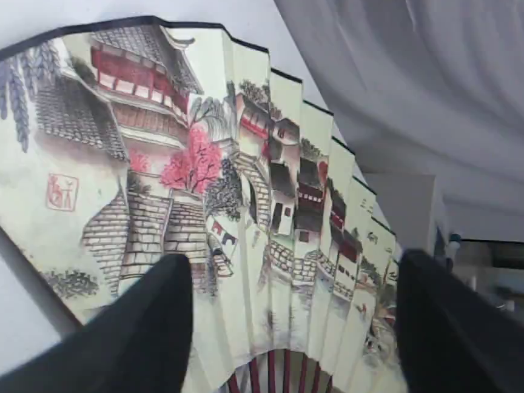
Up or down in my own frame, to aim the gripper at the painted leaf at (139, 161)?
Go down.
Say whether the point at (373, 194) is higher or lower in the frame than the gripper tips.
The point at (373, 194) is higher in the frame.
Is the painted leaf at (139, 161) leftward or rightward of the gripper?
Confirmed: left.
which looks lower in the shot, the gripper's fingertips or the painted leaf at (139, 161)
In the shot, the gripper's fingertips appear lower than the painted leaf at (139, 161).
